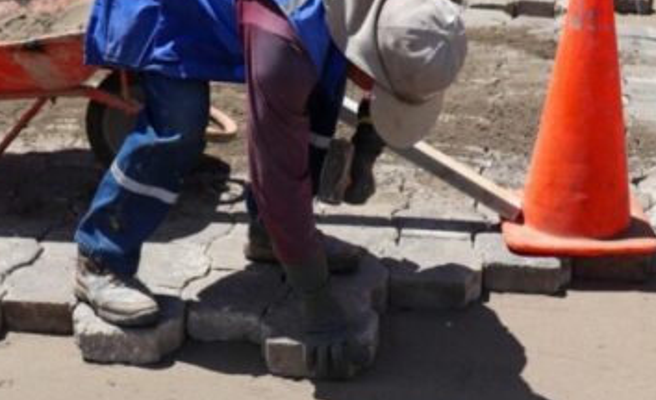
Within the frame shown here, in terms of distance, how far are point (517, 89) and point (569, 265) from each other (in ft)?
6.51

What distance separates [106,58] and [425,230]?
54.7 inches

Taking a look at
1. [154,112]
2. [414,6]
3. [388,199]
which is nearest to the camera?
[414,6]

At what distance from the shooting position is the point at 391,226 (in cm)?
470

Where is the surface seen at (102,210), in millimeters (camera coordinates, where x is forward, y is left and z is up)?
(3924, 671, -30)

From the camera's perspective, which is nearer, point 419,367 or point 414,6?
point 414,6

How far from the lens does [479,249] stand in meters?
4.53

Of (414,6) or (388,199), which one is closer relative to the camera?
(414,6)

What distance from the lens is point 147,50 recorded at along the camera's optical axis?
377cm

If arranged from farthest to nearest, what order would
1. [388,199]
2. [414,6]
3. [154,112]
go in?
[388,199] → [154,112] → [414,6]

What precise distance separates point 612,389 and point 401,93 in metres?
1.17

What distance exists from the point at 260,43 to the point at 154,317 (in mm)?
977

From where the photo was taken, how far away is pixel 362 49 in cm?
328

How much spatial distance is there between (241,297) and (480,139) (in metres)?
1.83

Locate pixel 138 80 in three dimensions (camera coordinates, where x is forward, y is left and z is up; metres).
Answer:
(4.67, 0.67, 0.42)

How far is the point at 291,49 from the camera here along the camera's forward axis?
11.1 ft

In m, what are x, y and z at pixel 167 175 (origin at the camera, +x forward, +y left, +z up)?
(3.85, 0.47, 0.07)

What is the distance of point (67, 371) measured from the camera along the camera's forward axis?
392 centimetres

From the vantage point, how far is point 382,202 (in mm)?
4925

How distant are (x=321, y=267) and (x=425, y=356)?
511 millimetres

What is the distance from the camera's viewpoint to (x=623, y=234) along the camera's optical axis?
4518 millimetres

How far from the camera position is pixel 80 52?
4.45 meters
